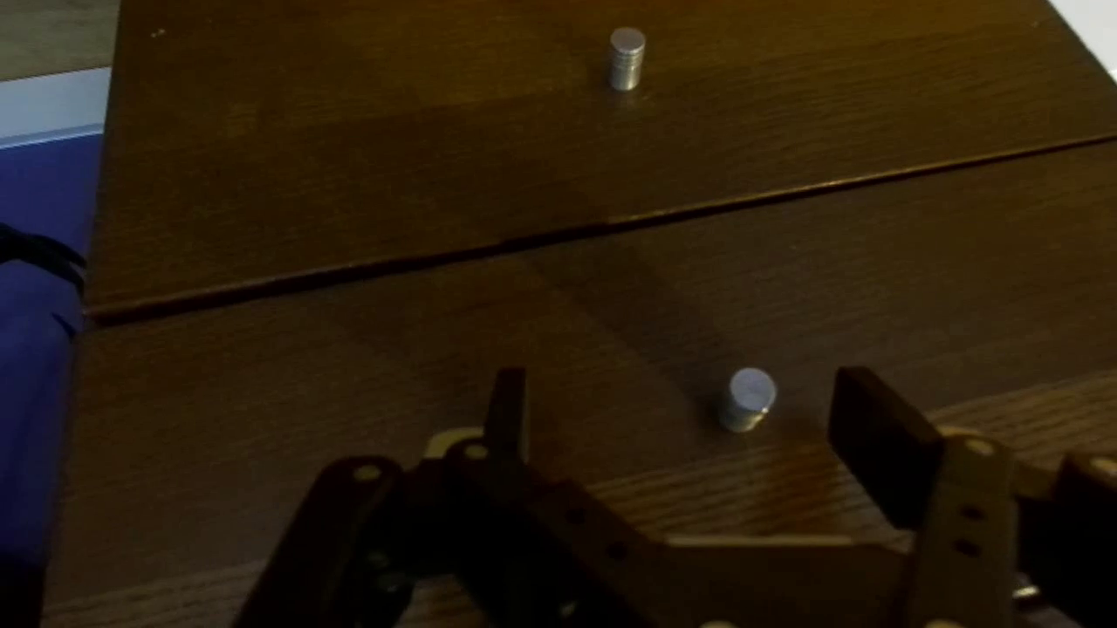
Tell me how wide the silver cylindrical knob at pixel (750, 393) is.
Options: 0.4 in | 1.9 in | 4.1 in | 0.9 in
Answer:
0.4 in
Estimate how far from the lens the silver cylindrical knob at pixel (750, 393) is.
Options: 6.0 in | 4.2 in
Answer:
6.0 in
